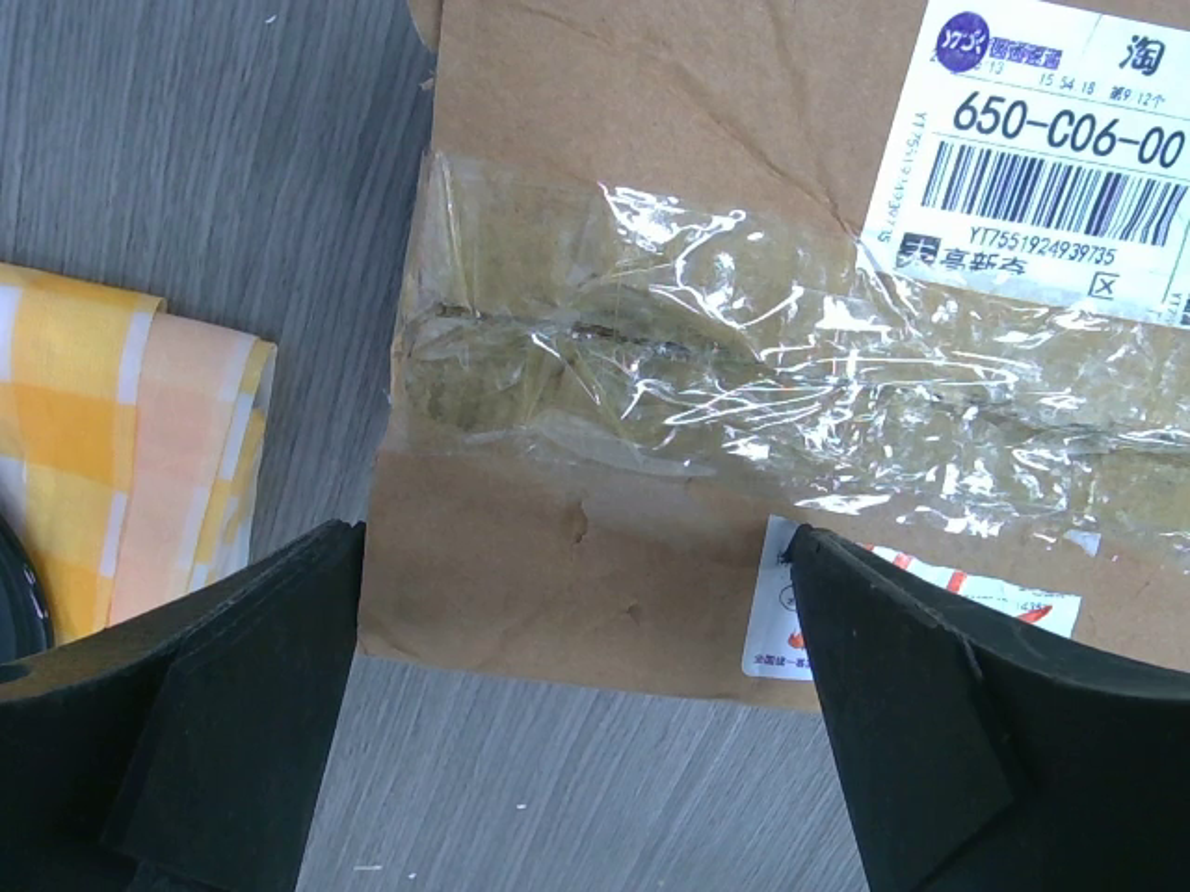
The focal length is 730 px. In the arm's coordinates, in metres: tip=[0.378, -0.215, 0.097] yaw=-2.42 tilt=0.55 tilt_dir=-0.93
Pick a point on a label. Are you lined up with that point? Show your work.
Label: at (1034, 177)
Where the gripper would land: (580, 539)
Gap right in the image ≈ 0.076 m
Gap up in the image ≈ 0.070 m
Image right, in the arm's axes = (cos(yaw), sin(yaw)) = (cos(-2.42), sin(-2.42)) = (-0.751, -0.661)
Image up, in the arm's axes = (-sin(yaw), cos(yaw)) = (0.661, -0.751)
Move = gap right * image right + gap up * image up = 0.076 * (-0.751, -0.661) + 0.070 * (0.661, -0.751) = (-0.011, -0.103) m
Target = tip + move = (0.378, -0.215) + (-0.011, -0.103) = (0.367, -0.318) m
Length of the move = sqrt((-0.011)^2 + (-0.103)^2) = 0.104 m
Lined up (within 0.02 m)? 0.104 >= 0.02, so no
